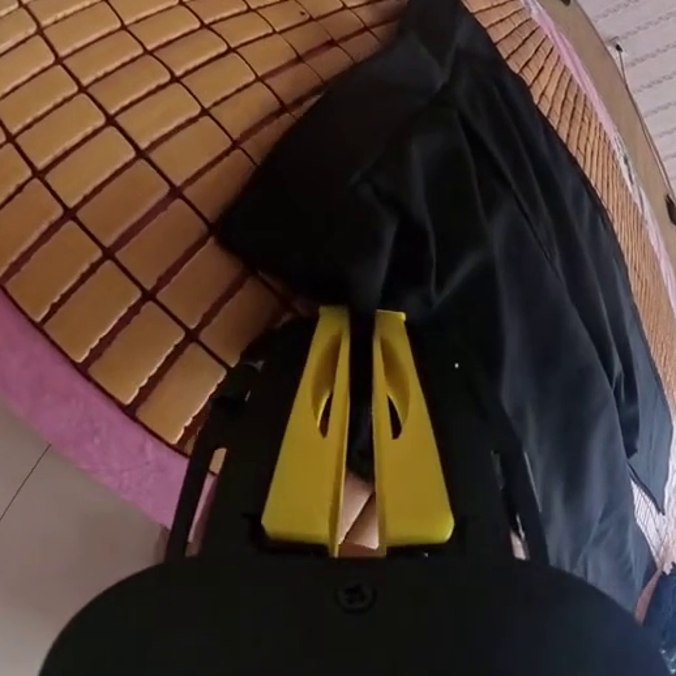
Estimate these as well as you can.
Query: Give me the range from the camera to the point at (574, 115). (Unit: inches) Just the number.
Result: 19.6
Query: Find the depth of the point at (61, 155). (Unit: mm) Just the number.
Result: 128
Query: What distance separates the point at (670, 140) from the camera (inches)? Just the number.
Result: 49.3
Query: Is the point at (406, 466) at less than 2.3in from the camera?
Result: No.
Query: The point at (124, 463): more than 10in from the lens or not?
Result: No.
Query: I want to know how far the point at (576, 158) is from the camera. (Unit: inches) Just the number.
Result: 17.0
